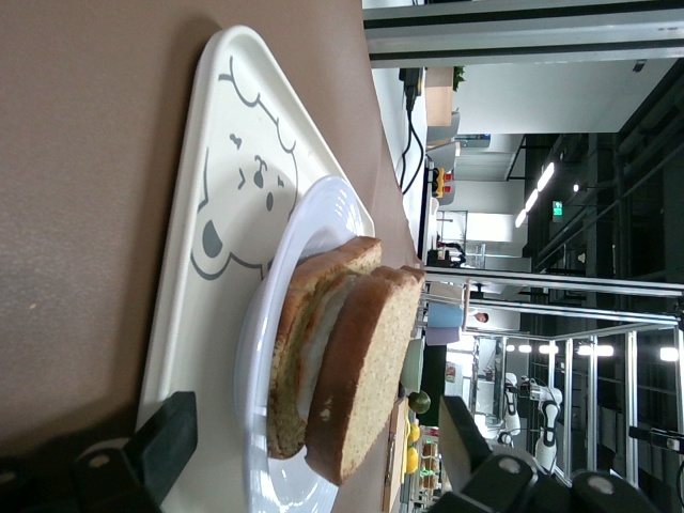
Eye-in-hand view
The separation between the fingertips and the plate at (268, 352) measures 3.3 cm.
